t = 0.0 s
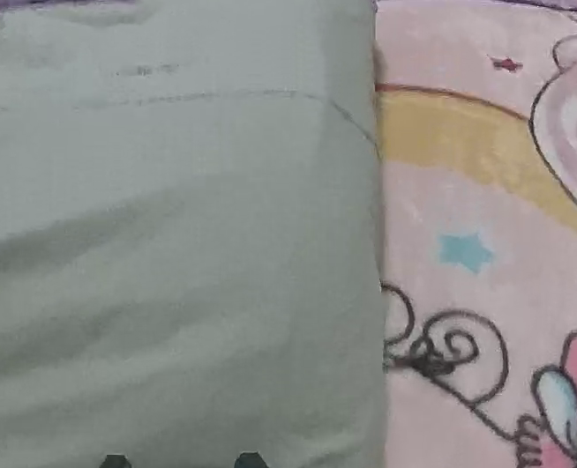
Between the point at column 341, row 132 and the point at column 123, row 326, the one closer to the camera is the point at column 123, row 326.
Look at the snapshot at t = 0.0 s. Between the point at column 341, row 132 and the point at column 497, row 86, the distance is 24.1 centimeters.
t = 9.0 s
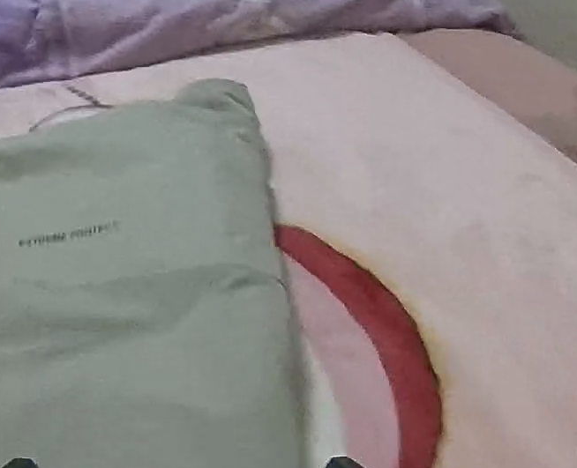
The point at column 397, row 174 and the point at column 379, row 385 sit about 19.6 centimeters from each other.
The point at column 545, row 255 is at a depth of 40.4 centimeters.
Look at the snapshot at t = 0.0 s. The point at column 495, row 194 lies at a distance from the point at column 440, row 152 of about 4.6 centimeters.
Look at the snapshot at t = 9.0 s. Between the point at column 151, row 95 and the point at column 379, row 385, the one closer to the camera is the point at column 379, row 385.
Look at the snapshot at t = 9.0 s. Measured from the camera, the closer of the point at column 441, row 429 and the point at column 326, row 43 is the point at column 441, row 429.
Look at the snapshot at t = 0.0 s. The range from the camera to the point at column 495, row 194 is 34.6 centimeters.
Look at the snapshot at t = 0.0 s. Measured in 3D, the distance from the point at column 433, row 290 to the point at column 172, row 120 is 13.4 centimeters.
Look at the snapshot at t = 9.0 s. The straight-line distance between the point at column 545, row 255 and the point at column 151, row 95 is 33.9 centimeters.
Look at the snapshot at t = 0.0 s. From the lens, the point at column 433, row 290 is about 28.8 centimeters away.
